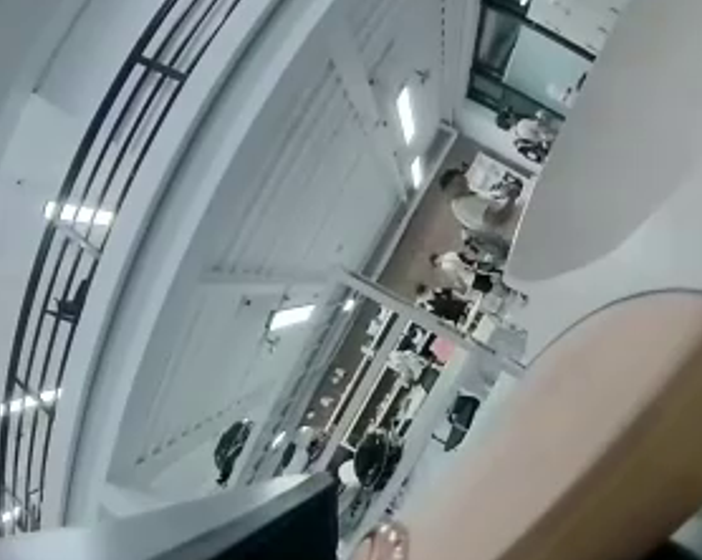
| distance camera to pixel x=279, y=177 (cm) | 300 |
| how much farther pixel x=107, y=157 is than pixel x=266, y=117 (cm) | 37 |
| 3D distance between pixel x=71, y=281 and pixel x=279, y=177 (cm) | 170 |
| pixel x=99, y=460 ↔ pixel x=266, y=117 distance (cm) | 236 |
